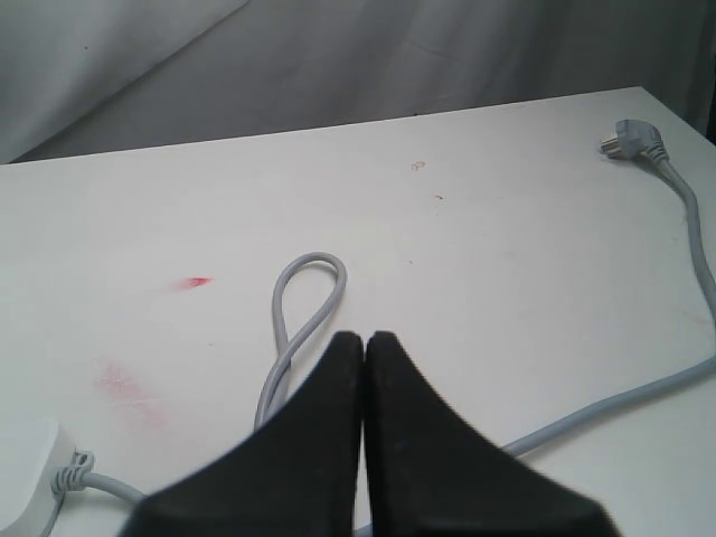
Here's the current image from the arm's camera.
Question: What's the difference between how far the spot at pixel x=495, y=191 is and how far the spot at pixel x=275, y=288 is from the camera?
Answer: 8.4 cm

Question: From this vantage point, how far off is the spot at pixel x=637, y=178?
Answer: 48.9 cm

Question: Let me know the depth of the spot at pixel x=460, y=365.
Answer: 33.8 cm

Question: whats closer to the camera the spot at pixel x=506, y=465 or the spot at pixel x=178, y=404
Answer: the spot at pixel x=506, y=465

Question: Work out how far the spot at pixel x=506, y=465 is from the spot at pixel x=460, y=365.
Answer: 27.8 cm

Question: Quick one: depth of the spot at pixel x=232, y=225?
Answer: 50.7 cm

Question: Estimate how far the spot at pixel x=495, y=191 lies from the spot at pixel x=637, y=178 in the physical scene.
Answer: 12.2 cm

